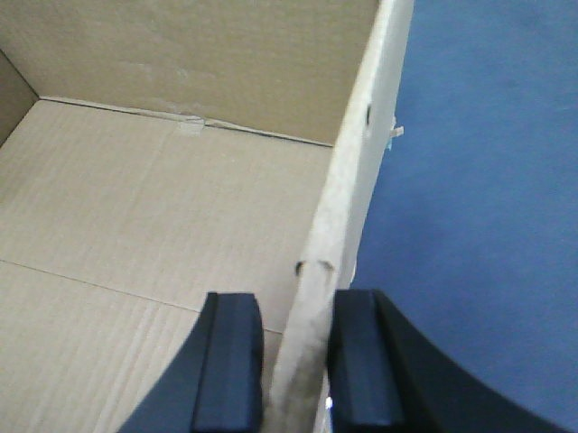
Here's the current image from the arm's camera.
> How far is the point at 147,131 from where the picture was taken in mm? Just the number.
371
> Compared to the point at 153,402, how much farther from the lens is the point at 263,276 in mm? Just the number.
225
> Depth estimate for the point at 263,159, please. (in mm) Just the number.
348
